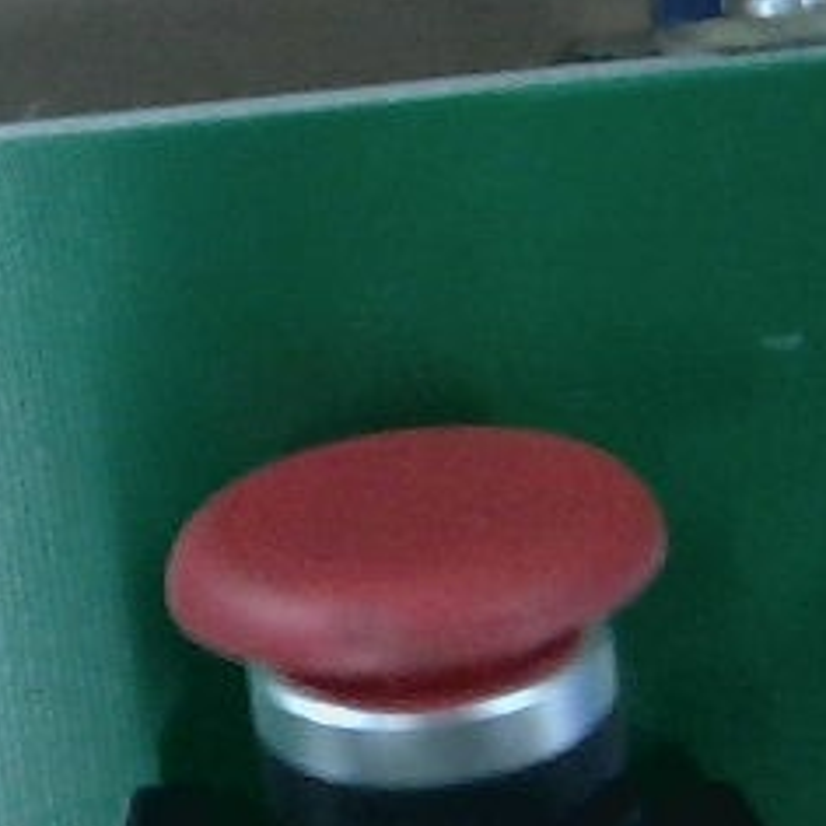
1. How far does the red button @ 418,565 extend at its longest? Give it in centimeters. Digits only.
4.1
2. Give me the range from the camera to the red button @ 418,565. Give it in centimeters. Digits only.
12.8
